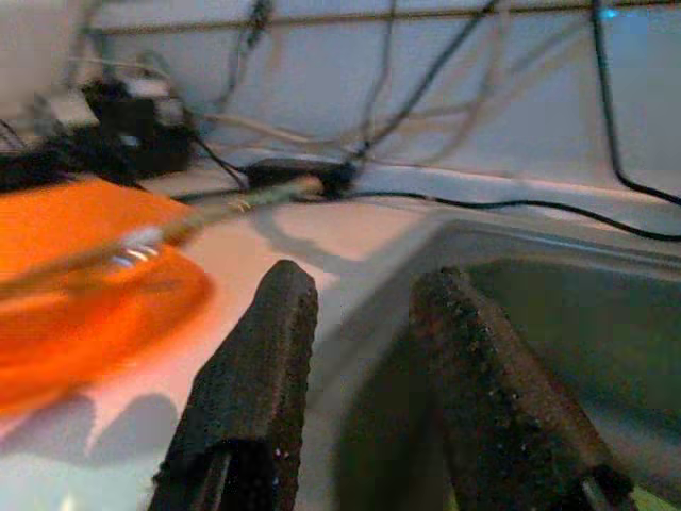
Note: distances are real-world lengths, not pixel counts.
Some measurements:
Straight-line distance, pixel (532, 224) to pixel (571, 164)?
=> 2.7in
distance camera pixel (180, 209)
=> 11.5in
Is pixel (571, 164) nearer to the camera than pixel (508, 423), or the other way round?
=> pixel (508, 423)
In terms of distance to the camera, which is greater: pixel (103, 30) or pixel (337, 286)?
=> pixel (103, 30)
What's the camera depth reading for pixel (532, 224)?
=> 16.8in
